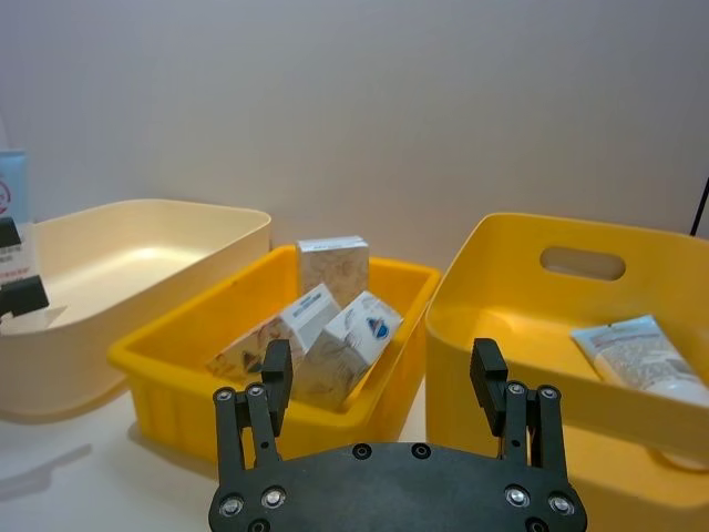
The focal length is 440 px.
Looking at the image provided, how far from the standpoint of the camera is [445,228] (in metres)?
0.491

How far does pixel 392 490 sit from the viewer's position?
0.364 ft

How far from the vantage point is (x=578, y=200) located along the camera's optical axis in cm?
42.9

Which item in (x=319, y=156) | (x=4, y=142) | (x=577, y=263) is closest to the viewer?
(x=577, y=263)

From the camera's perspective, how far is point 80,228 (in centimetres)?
55.5

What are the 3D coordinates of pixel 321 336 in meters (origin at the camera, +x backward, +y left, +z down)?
(-0.248, 0.020, 0.040)

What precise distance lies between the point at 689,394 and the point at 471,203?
10.13 inches

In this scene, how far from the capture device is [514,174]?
17.45 inches

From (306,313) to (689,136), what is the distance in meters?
0.366

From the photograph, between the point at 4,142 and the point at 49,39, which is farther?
the point at 4,142

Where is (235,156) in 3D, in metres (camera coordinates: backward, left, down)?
(-0.564, 0.157, -0.141)

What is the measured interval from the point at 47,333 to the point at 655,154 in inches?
20.14

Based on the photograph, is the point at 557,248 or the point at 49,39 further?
the point at 49,39

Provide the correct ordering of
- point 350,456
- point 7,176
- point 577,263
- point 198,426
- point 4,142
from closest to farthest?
point 350,456, point 198,426, point 7,176, point 577,263, point 4,142

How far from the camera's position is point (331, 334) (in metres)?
0.245

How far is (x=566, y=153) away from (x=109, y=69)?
23.31 inches

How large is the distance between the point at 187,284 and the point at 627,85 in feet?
1.420

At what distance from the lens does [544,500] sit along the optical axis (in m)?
0.108

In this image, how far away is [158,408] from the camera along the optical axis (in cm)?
27.8

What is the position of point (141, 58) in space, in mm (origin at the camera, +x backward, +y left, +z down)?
(-564, 282, -272)

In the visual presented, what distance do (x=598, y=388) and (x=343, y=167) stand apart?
0.385 metres

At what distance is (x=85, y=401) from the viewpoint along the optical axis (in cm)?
32.5

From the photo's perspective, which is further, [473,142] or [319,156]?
[319,156]
